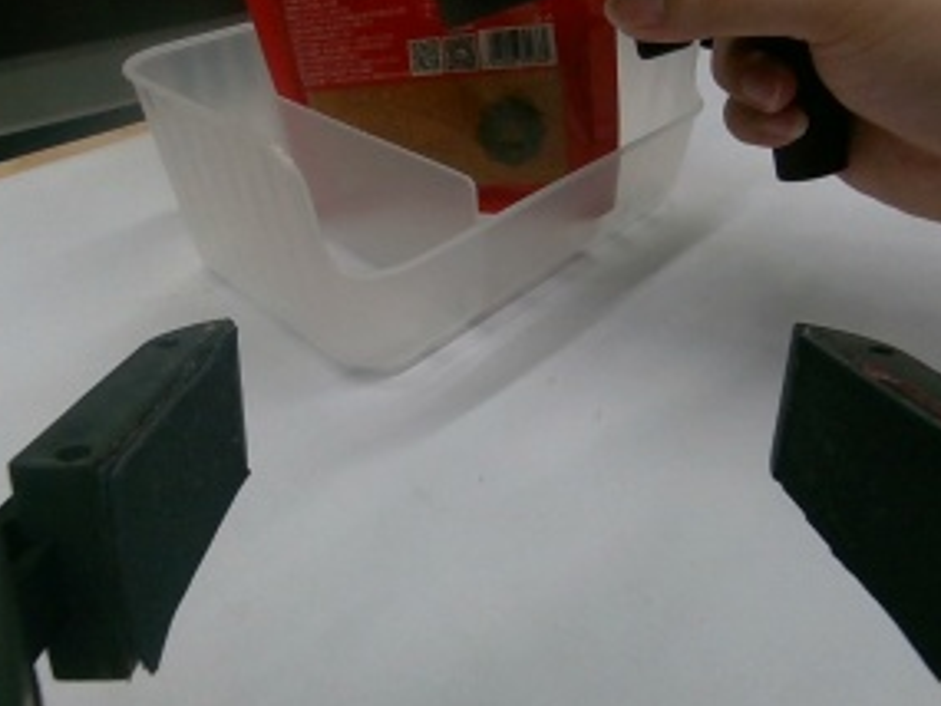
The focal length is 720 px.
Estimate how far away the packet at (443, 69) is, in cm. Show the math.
True size ≈ 14.9 cm
Edge pixels: (269, 69), (615, 69)
Apparent size = 615 - 269 = 346 px
Distance from the camera = focal length × true size / apparent size = 720 × 14.9 / 346 = 31.0 cm
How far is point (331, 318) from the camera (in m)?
0.25
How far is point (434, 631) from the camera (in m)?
0.19
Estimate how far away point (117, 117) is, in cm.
173.2
